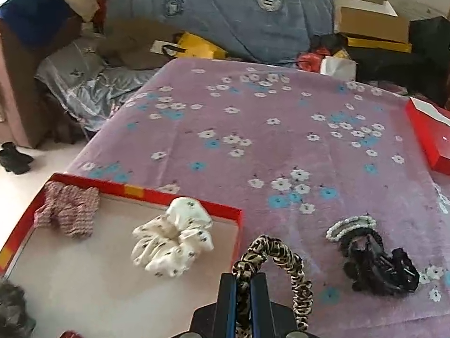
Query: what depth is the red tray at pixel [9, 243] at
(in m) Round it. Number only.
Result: 0.26
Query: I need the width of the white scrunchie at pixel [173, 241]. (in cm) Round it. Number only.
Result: 9
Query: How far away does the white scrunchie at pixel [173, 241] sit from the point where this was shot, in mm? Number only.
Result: 292
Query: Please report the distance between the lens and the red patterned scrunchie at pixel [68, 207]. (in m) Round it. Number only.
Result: 0.29
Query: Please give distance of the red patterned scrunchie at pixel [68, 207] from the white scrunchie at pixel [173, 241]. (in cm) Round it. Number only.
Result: 13
